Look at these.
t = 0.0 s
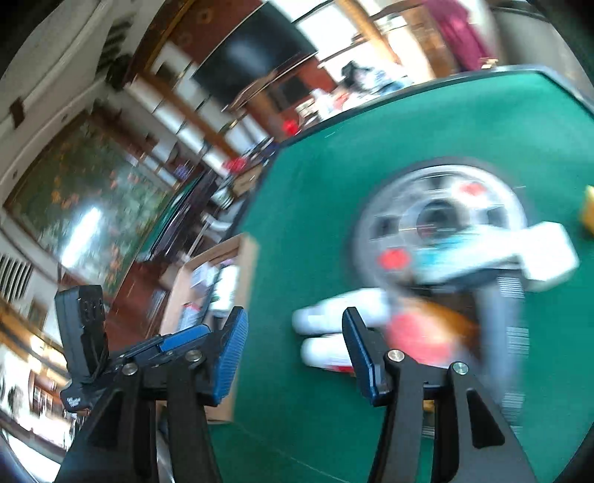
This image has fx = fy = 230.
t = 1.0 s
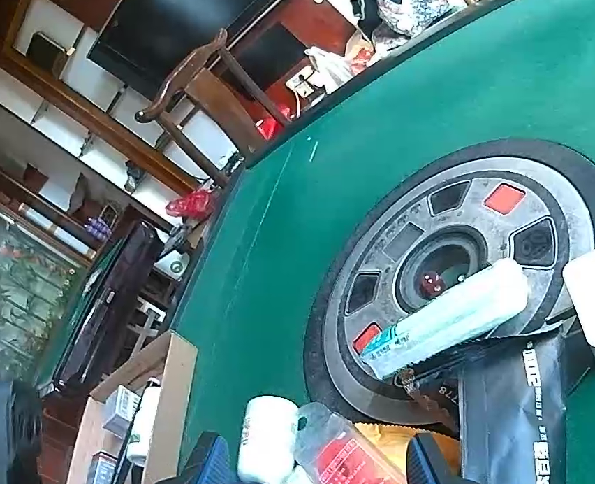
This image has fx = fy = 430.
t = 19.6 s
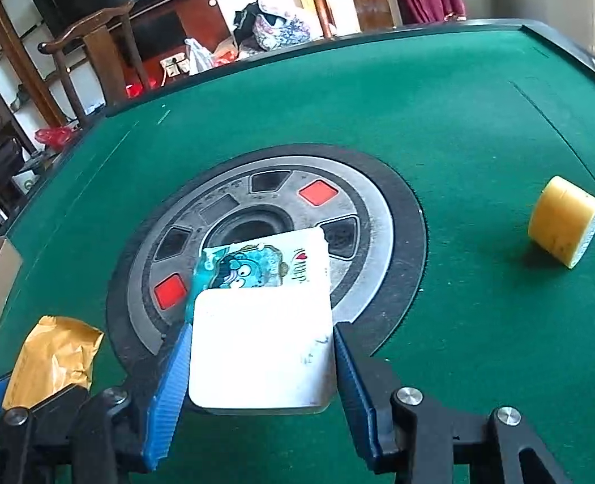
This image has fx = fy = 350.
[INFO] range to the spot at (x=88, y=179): 411 mm.
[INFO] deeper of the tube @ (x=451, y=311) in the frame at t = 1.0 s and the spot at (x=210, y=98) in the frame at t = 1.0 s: The spot at (x=210, y=98) in the frame at t = 1.0 s.
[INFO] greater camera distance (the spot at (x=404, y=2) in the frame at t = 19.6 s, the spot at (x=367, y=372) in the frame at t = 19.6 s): The spot at (x=404, y=2) in the frame at t = 19.6 s.
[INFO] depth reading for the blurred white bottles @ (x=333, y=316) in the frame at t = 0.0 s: 200 mm.
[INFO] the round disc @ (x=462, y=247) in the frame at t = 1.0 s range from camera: 253 mm.
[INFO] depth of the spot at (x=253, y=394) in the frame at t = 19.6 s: 106 mm.
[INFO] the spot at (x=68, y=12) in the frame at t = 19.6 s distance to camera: 1580 mm.
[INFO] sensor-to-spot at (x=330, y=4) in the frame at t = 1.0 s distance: 1999 mm.
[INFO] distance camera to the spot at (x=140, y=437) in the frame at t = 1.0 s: 354 mm.
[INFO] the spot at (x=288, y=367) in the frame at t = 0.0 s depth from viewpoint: 232 mm.
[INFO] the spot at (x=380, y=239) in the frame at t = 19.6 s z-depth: 208 mm.
